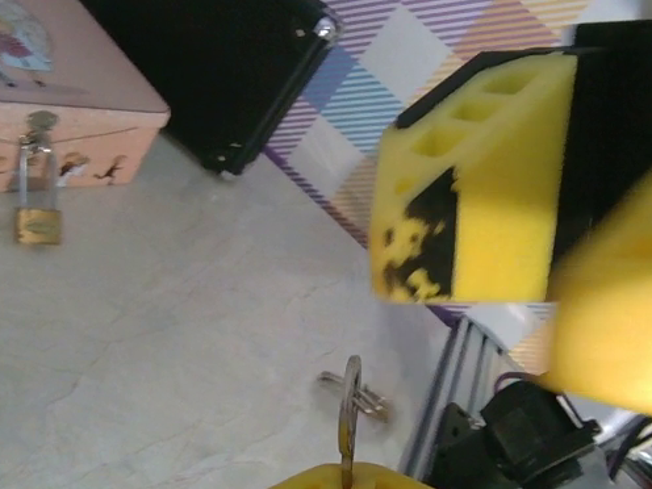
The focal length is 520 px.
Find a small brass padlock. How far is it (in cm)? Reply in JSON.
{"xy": [37, 224], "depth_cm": 37.5}
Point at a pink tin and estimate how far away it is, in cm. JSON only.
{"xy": [19, 50], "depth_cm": 38.0}
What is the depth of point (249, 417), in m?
0.406
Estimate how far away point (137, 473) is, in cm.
32.3
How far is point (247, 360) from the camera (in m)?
0.445
